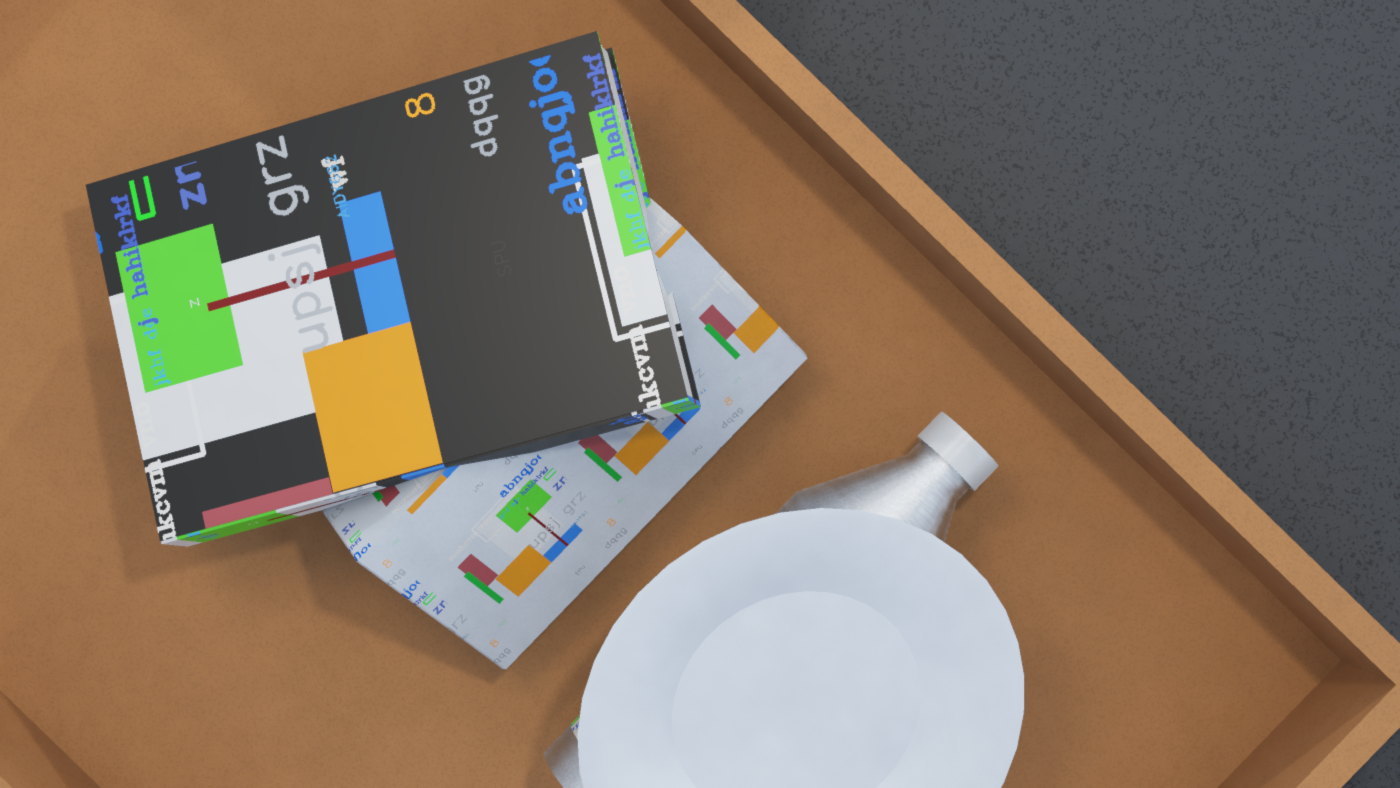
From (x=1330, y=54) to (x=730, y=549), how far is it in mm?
322

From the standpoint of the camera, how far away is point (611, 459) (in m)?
0.854

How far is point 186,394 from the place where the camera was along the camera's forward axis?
836 millimetres

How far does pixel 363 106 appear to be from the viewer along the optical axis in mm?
835

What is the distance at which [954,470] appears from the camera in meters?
0.859

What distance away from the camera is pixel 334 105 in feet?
2.966

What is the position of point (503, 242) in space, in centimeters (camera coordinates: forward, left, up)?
(82.0, 7.0, 5.4)

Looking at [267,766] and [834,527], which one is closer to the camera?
[834,527]

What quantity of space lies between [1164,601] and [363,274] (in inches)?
13.31

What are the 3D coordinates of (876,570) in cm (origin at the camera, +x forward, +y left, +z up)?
(81.7, -6.3, -6.3)

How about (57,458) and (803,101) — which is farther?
(57,458)

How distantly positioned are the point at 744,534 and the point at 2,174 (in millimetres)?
338

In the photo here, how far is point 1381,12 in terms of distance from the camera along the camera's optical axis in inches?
35.67

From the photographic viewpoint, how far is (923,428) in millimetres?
905

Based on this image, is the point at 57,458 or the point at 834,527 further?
the point at 57,458

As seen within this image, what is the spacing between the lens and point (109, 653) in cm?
90.6

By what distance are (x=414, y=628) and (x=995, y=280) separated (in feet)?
0.878

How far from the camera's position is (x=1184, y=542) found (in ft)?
2.968

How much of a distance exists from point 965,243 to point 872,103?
0.100 meters

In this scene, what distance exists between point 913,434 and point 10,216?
1.201 feet

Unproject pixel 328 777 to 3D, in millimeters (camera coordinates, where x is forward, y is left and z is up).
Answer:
(906, 147, -151)
